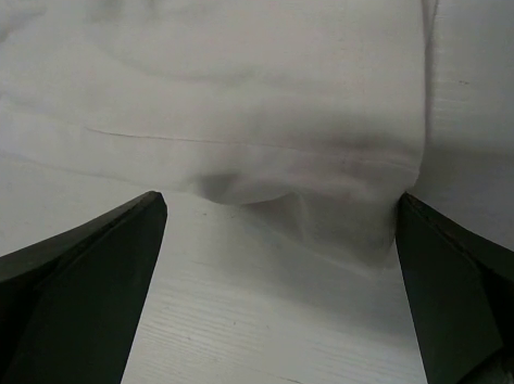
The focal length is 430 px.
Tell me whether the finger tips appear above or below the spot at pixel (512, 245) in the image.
above
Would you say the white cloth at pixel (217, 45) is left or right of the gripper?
left
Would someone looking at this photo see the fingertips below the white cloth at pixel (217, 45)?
yes
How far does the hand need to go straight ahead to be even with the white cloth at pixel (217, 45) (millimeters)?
roughly 46 millimetres
